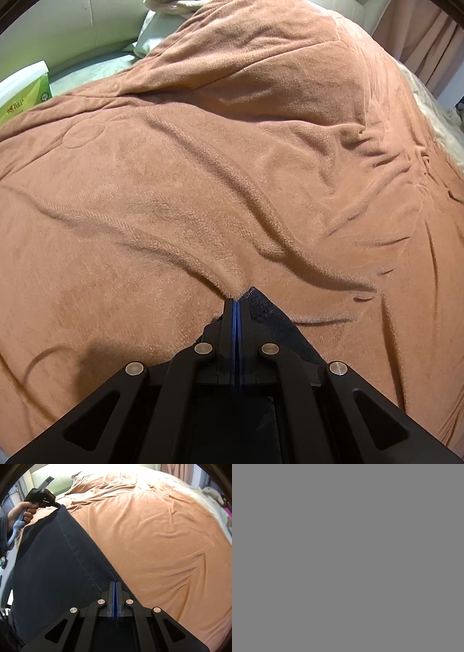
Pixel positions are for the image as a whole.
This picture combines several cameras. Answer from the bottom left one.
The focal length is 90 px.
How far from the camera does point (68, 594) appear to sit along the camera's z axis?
14.0 centimetres

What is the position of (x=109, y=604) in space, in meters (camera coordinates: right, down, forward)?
(-0.006, 0.039, 0.077)

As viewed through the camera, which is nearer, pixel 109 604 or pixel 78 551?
pixel 109 604

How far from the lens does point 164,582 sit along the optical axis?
14.8 centimetres

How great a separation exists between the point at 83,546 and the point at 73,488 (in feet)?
1.71

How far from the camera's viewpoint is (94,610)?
2.69 inches

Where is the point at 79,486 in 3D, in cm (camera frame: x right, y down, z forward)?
(-22.1, -45.0, 38.5)

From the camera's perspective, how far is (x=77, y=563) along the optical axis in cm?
16.6

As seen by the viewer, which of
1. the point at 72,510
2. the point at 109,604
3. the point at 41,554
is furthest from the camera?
the point at 72,510

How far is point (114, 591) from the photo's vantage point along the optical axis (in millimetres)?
100

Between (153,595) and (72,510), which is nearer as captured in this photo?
(153,595)

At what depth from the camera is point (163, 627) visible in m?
0.05

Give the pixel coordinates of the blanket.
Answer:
(159,536)

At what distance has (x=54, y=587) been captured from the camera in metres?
0.15

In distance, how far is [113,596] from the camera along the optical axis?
0.09 m

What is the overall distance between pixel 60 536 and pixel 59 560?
0.258ft

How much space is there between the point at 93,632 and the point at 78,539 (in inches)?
7.42

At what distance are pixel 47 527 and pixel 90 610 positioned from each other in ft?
1.07
